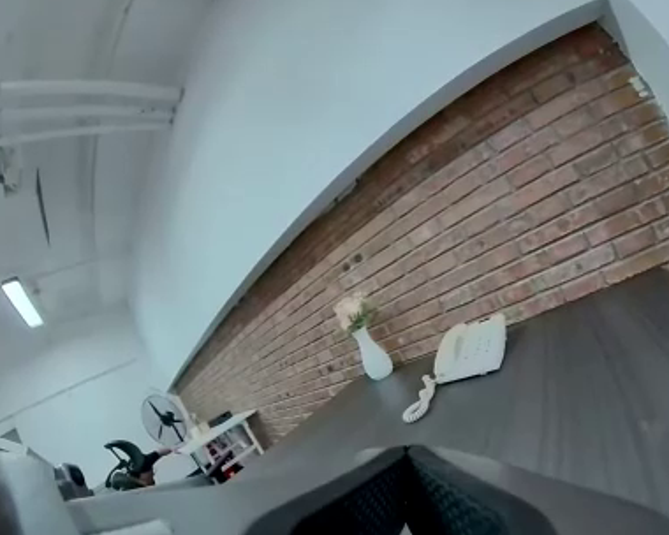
Figure out whether the telephone or point <532, 412> is nearer the camera. Point <532, 412>
